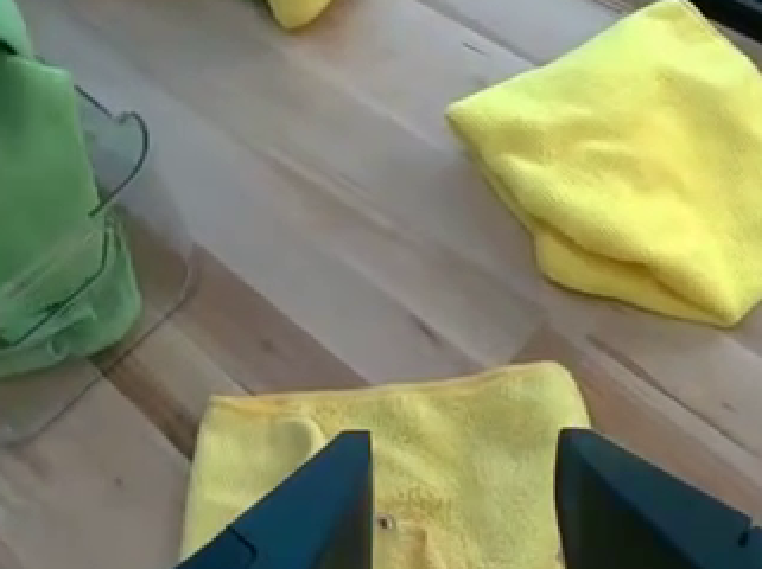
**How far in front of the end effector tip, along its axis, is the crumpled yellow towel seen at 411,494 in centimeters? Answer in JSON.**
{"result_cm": 21.3}

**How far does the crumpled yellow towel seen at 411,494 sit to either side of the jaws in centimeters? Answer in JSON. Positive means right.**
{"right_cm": -0.6}

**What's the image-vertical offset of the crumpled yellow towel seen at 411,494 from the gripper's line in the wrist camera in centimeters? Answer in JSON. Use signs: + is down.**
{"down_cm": 14.0}

